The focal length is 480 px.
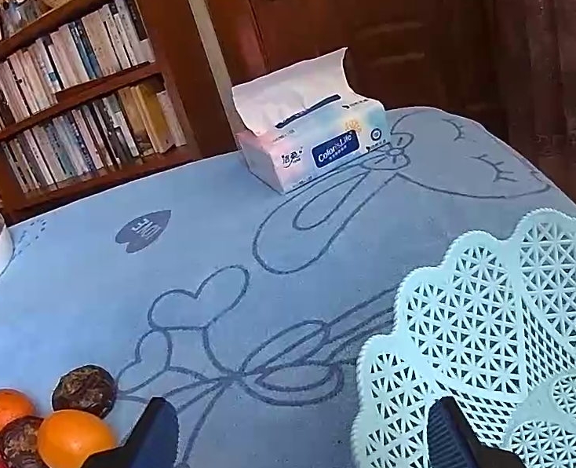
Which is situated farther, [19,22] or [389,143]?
[19,22]

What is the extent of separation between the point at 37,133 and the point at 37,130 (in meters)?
0.012

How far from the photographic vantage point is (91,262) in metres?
0.444

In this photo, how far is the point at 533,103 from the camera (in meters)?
0.900

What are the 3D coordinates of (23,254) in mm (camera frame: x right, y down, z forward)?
(-321, 18, 522)

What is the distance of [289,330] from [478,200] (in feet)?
0.567

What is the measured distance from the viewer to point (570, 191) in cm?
87.6

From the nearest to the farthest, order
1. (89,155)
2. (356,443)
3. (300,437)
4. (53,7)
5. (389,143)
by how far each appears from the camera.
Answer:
(356,443)
(300,437)
(389,143)
(53,7)
(89,155)

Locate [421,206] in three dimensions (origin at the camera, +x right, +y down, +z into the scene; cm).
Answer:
(10.1, -2.2, 35.6)

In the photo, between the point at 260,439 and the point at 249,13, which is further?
the point at 249,13

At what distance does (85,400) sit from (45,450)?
0.046 meters

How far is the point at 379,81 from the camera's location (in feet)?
4.312

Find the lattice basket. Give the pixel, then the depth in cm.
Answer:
(461, 319), 20.6 cm

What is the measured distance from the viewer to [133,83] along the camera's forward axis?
4.175 ft

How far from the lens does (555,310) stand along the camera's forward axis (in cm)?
21.1

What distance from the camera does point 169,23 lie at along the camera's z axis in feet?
3.985

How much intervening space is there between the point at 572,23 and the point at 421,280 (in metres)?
0.812

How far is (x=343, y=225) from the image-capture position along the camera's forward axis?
1.191 feet
